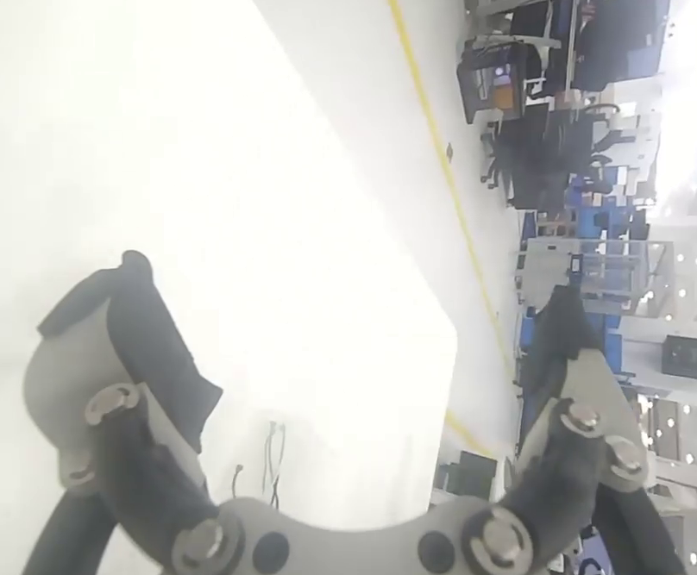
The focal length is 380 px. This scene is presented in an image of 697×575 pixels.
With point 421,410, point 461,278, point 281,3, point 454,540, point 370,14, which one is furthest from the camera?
point 461,278

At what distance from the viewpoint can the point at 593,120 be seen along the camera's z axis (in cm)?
315.3

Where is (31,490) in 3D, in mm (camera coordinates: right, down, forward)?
(-162, 103, 207)

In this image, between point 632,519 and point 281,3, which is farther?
point 281,3

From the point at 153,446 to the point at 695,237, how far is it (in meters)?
7.215

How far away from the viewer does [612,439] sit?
0.263 feet

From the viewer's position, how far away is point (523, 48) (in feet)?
8.374

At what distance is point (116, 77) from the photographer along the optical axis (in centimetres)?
22.8

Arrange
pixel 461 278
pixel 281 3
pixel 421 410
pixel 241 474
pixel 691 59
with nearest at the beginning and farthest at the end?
pixel 241 474 → pixel 421 410 → pixel 281 3 → pixel 461 278 → pixel 691 59

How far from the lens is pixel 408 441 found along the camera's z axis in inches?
27.19

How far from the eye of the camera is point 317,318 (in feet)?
1.382

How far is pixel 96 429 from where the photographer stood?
76mm

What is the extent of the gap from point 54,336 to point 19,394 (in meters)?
0.150

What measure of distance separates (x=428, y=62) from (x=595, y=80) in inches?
61.88

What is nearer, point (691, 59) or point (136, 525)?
point (136, 525)

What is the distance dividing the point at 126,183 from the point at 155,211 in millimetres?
24

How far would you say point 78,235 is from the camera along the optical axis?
8.51 inches

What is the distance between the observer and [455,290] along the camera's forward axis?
315.8 centimetres

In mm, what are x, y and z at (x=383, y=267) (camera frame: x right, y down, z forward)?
(53, -30, 560)

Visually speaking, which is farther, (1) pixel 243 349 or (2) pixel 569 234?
(2) pixel 569 234

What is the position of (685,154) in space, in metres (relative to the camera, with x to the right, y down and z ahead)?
(4.470, -1.762, 4.861)

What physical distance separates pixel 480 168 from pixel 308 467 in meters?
3.575

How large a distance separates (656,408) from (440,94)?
6.029 metres
